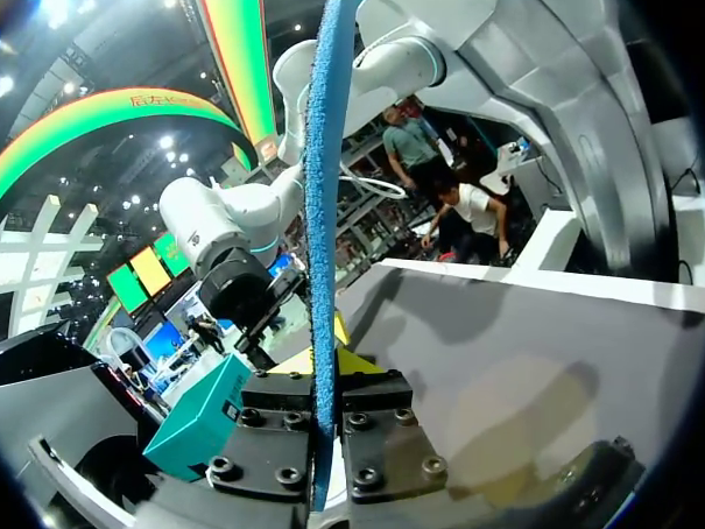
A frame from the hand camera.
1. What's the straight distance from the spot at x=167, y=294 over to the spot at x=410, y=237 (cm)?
631.2 cm.
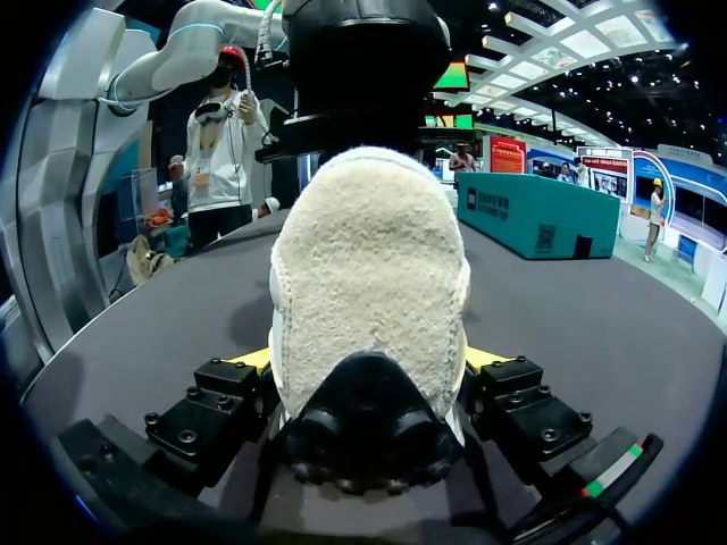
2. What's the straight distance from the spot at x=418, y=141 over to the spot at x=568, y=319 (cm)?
21.9 cm.
